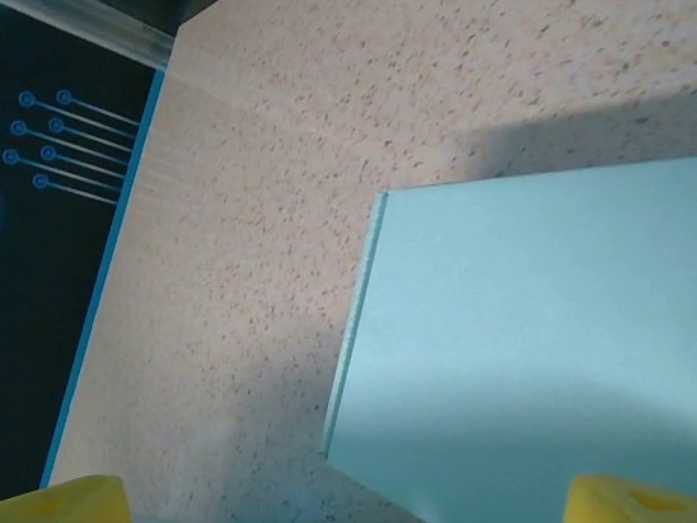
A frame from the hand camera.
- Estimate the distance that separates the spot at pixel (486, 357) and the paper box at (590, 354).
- 3.1 centimeters.
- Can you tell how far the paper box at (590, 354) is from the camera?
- 13.7 centimeters.
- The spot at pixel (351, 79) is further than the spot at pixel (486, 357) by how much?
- 18.6 centimeters.
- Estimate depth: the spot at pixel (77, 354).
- 78.6 centimeters.
